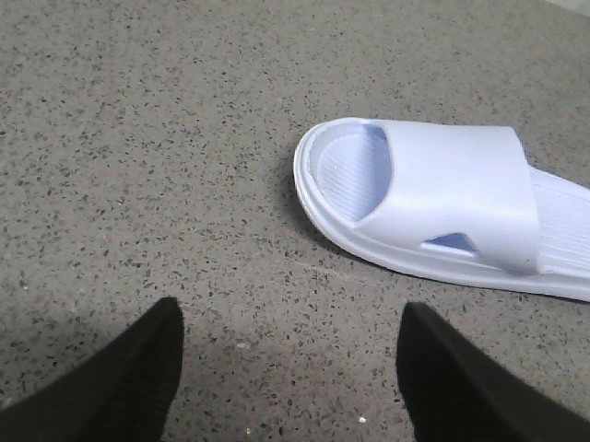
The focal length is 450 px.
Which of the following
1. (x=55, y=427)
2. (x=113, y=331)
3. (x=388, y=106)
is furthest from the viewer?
(x=388, y=106)

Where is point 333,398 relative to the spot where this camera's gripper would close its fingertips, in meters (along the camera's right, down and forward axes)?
(0.018, 0.057, 0.094)

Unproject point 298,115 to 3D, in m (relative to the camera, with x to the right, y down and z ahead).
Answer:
(0.002, -0.057, 0.299)

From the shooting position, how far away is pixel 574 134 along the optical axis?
1.279ft

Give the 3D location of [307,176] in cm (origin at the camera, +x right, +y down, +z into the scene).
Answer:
(0.6, -1.3, 23.1)

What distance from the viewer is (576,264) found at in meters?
0.266

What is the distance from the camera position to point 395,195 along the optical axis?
0.231 m

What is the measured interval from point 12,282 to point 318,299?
13.8 centimetres

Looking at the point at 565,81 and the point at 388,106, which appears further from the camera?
the point at 565,81

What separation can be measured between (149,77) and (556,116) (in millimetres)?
336

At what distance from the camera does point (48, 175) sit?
223mm

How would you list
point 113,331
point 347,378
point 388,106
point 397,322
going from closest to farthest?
point 113,331
point 347,378
point 397,322
point 388,106

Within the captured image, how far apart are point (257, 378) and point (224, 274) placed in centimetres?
5.1

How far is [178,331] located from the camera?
0.345 feet

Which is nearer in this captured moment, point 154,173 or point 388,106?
point 154,173

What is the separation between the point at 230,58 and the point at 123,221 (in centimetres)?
14.2

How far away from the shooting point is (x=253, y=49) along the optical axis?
1.047 feet

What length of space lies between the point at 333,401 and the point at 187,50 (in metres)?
0.228

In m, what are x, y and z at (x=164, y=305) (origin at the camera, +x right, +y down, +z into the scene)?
(-0.030, 0.024, 0.105)

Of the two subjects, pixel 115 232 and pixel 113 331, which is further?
pixel 115 232

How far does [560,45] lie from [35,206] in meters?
0.494

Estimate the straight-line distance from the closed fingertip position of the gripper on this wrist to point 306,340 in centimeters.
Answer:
10.9

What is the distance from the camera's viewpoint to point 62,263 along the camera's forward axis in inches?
8.02

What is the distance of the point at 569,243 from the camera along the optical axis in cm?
27.4

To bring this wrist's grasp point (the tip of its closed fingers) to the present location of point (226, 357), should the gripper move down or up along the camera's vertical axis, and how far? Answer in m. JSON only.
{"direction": "down", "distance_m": 0.036}

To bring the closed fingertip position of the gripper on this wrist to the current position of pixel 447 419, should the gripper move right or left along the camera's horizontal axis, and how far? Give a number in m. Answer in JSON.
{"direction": "right", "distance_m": 0.029}

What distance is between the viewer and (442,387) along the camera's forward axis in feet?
0.292
